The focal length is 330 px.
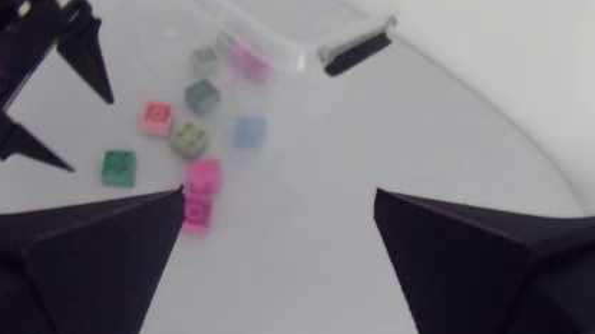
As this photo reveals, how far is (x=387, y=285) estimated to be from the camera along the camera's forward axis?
31.2cm

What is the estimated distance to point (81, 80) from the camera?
34.2 centimetres

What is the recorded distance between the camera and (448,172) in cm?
43.0

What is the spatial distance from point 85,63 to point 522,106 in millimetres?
725

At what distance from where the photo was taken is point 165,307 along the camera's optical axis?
0.244m

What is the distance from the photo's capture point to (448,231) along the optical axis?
0.068m

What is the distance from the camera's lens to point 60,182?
0.269 meters

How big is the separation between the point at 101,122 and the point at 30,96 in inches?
4.65

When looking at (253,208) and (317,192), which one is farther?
(317,192)

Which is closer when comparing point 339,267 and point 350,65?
point 350,65

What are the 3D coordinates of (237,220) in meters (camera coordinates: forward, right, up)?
(0.312, -0.058, -0.053)

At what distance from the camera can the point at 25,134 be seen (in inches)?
7.00

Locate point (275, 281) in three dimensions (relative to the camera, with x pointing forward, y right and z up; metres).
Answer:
(0.287, -0.019, -0.106)

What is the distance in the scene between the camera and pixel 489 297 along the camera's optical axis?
2.09 inches

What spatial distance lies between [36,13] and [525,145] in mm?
745

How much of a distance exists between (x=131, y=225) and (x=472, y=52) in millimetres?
664

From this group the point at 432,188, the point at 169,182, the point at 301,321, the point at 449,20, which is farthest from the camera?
the point at 449,20

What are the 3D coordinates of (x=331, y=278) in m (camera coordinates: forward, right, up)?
(0.303, 0.033, -0.109)

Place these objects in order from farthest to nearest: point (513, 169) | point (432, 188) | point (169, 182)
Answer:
point (513, 169) → point (432, 188) → point (169, 182)

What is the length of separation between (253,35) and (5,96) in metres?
0.188

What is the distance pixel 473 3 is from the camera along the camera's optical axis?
0.492 meters

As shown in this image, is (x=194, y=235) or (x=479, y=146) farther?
(x=479, y=146)

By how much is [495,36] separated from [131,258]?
25.99 inches
